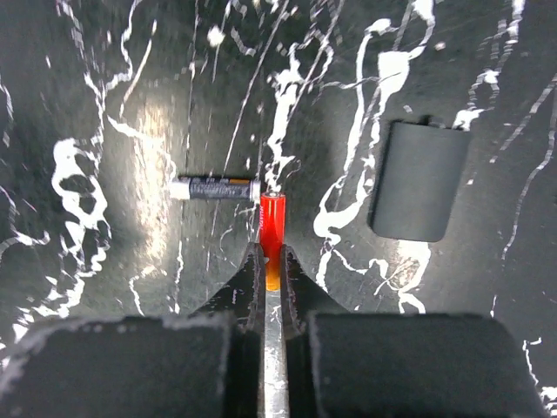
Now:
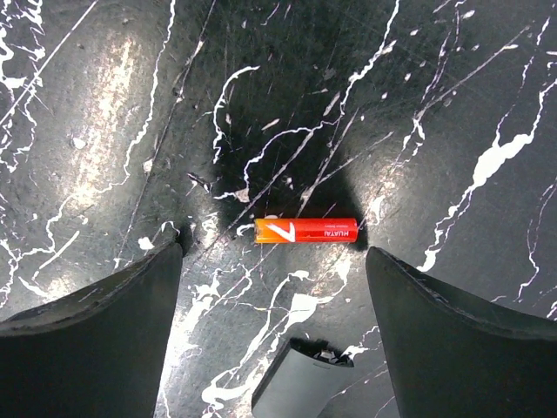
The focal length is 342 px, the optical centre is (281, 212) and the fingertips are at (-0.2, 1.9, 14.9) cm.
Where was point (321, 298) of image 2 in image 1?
[411, 51]
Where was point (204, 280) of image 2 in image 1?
[283, 63]
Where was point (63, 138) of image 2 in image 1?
out of view
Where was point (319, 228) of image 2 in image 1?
out of view
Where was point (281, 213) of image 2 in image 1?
out of view
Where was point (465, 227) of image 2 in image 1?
out of view
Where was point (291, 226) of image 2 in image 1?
out of view
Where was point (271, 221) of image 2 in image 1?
out of view
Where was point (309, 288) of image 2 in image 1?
[394, 43]
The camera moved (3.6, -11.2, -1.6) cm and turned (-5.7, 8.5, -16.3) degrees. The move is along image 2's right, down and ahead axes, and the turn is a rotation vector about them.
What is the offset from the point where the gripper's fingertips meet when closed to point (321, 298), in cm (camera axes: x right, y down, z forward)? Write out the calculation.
Match in image 1: (411, 51)
Lens distortion: small
With the camera's turn undone = (411, 51) rotated by (5.7, -8.5, 16.3) degrees = (404, 54)
Parallax in y = 54 - 298 = -244 px
Pixels from centre = 54 - 212 = -158 px
Depth = (focal length * move down - pixels from centre * move ahead) / parallax = (342 * (-11.2) - (-158) * (-1.6)) / (-244) = (-3830.4 - 252.8) / (-244) = -4083.2 / (-244) = 16.7 cm
Right of the camera = (x - centre x) * depth / focal length = (321 - 281) * 16.7 / 342 = 2.0 cm
Down from the camera = (y - centre y) * depth / focal length = (298 - 212) * 16.7 / 342 = 4.2 cm
From the fingertips = (right, down, depth) - fingertips = (2.0, 4.2, 16.7) - (-0.2, 1.9, 14.9) = (2.2, 2.3, 1.8) cm
Between the fingers? no
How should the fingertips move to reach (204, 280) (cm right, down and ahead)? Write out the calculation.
Match in image 1: (283, 63)
Lens distortion: small
With the camera's turn undone = (283, 63) rotated by (5.7, -8.5, 16.3) degrees = (281, 20)
Parallax in y = 20 - 280 = -260 px
Pixels from centre = 20 - 212 = -192 px
Depth = (focal length * move down - pixels from centre * move ahead) / parallax = (342 * (-11.2) - (-192) * (-1.6)) / (-260) = (-3830.4 - 307.2) / (-260) = -4137.6 / (-260) = 15.9 cm
Right of the camera = (x - centre x) * depth / focal length = (204 - 281) * 15.9 / 342 = -3.6 cm
Down from the camera = (y - centre y) * depth / focal length = (280 - 212) * 15.9 / 342 = 3.2 cm
From the fingertips = (right, down, depth) - fingertips = (-3.6, 3.2, 15.9) - (-0.2, 1.9, 14.9) = (-3.4, 1.3, 1.0) cm
Between the fingers? maybe
